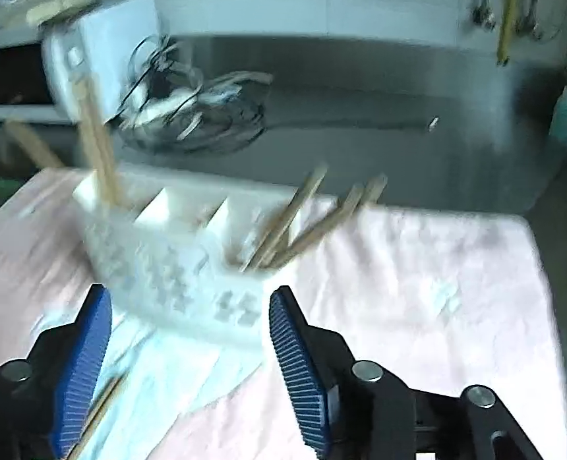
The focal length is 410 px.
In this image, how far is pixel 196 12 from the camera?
3.065ft

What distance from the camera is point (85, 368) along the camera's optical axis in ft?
0.27

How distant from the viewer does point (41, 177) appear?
609 mm

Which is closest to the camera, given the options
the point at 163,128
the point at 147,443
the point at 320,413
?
the point at 320,413

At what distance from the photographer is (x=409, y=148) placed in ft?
2.35

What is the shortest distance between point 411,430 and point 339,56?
3.255 feet

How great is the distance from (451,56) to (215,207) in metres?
0.82

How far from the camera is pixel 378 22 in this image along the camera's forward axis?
879 mm

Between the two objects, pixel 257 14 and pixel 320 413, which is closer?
pixel 320 413

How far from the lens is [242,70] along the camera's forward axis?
99.9 centimetres

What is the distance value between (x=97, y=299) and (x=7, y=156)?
834 mm

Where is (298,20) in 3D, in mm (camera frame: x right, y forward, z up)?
(58, 913, 510)

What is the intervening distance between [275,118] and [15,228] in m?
0.54

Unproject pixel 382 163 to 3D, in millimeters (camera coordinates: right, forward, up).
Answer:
(171, 676, 109)

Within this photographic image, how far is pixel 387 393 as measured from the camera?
0.07 meters

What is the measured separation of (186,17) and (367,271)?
851 mm

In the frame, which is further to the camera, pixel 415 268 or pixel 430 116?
pixel 430 116

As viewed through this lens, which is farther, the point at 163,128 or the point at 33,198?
the point at 163,128

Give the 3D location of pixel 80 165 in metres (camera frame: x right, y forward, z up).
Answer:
(-0.373, 0.679, 0.117)

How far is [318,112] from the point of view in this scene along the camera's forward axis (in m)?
0.84

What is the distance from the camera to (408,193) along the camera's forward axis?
1.976ft

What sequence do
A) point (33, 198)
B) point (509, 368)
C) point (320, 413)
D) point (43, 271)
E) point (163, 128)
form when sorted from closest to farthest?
point (320, 413) < point (509, 368) < point (43, 271) < point (33, 198) < point (163, 128)

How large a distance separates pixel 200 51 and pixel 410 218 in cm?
75.7
